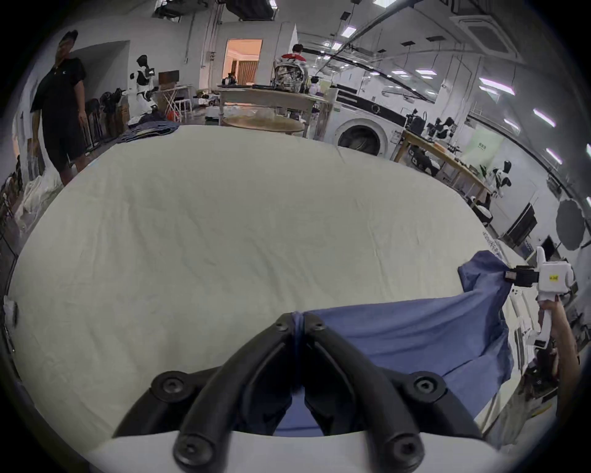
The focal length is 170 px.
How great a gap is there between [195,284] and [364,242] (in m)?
0.29

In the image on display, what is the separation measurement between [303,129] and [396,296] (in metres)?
1.50

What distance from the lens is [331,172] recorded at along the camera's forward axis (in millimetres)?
500

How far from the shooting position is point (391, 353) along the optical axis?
0.492ft

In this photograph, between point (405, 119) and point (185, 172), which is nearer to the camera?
point (185, 172)

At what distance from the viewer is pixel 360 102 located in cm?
93.2

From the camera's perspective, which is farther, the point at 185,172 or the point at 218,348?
the point at 185,172

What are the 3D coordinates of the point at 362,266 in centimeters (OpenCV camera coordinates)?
(11.3, 5.0, 28.3)

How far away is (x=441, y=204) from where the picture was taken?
0.59 m

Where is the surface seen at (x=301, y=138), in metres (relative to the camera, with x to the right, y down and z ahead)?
(0.024, -0.437, 0.703)

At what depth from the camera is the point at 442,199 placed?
63.7cm

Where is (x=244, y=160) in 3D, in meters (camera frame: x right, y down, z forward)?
(-0.141, -0.212, 0.444)

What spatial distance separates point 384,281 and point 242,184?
1.121 ft

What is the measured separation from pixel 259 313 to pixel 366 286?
16.6cm

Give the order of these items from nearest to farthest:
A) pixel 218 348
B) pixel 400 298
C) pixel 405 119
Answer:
1. pixel 218 348
2. pixel 400 298
3. pixel 405 119

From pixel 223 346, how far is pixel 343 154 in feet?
2.43

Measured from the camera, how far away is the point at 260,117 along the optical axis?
1407 millimetres

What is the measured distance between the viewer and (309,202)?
36.8 cm

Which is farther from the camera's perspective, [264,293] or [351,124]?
[351,124]

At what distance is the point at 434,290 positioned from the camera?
10.84 inches

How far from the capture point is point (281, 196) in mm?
363

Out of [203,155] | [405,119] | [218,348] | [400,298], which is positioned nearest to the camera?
[218,348]

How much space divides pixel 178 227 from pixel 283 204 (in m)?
0.20
